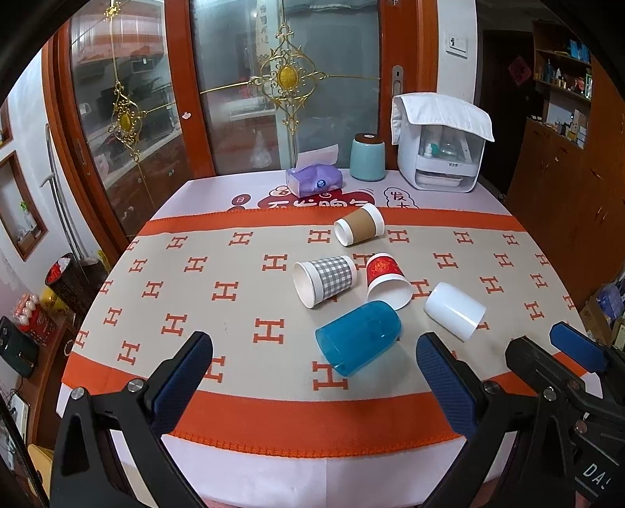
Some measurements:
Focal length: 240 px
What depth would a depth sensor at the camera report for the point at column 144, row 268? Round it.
From the lens, the point at column 144, row 268 is about 46 centimeters away.
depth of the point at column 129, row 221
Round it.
The depth of the point at column 129, row 221 is 105 centimeters.
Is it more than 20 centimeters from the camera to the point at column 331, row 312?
yes
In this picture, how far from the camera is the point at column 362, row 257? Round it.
From the viewpoint of this photo, the point at column 362, row 257 is 46 centimeters away.
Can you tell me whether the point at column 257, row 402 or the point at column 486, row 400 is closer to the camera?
Of the two, the point at column 257, row 402 and the point at column 486, row 400, the one nearest the camera is the point at column 486, row 400.
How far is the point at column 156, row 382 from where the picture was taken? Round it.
The camera is separated from the point at column 156, row 382 by 7 centimeters.
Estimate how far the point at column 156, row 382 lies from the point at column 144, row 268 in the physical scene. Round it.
The point at column 144, row 268 and the point at column 156, row 382 sit about 51 centimeters from each other.
